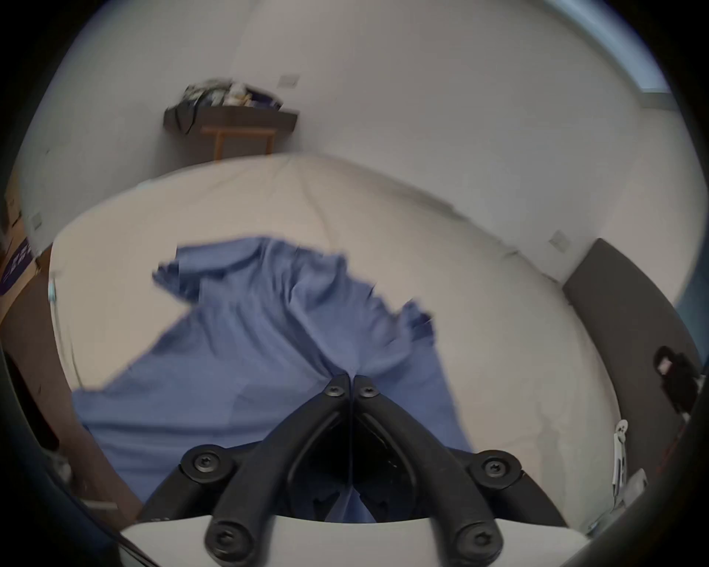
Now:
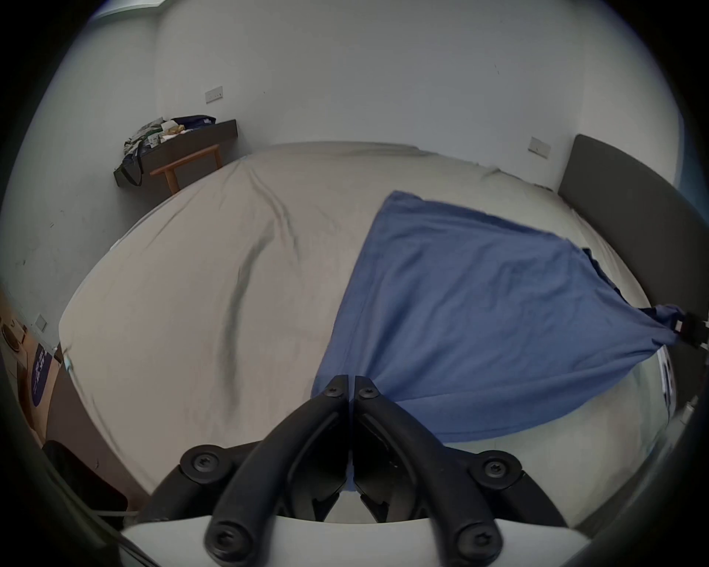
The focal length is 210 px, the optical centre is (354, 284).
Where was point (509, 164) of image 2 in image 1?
[528, 249]
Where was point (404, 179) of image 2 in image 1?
[439, 238]
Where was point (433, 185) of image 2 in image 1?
[462, 252]
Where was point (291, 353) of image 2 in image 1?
hidden
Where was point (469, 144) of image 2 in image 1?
[499, 220]
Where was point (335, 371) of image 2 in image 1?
hidden
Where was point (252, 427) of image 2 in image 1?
hidden
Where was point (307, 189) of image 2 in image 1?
[355, 217]
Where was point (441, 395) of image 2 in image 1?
hidden
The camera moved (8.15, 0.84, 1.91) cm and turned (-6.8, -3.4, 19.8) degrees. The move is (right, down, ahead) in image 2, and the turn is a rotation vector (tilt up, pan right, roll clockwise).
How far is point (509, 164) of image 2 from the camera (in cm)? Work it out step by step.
Match in image 1: (528, 249)
Lens distortion: too large to triangulate
Depth ≈ 93.8 cm
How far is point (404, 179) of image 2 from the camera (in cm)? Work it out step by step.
Match in image 1: (439, 238)
Lens distortion: too large to triangulate
Depth ≈ 58.7 cm
